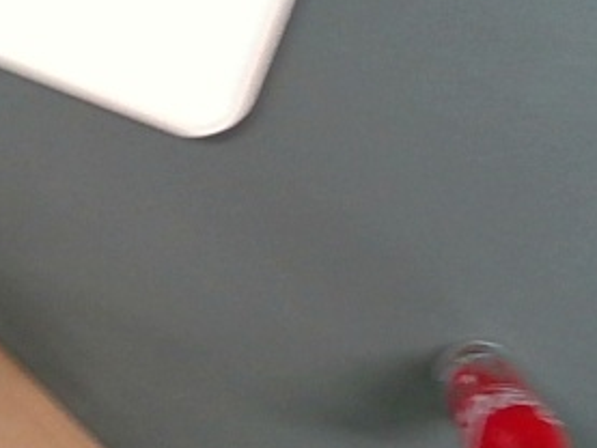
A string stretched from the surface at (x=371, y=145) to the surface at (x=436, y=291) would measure 4.3 inches.
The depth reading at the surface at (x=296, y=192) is 22.0 inches.
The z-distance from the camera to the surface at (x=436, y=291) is 22.6 inches.
